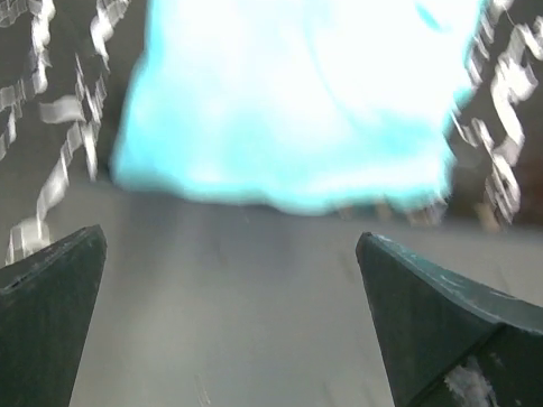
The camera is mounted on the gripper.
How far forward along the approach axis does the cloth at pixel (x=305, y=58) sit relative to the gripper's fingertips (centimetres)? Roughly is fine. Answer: 14
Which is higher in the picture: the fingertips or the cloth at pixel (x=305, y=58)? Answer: the cloth at pixel (x=305, y=58)
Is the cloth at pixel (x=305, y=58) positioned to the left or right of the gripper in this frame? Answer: right
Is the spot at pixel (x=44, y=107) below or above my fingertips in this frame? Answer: above
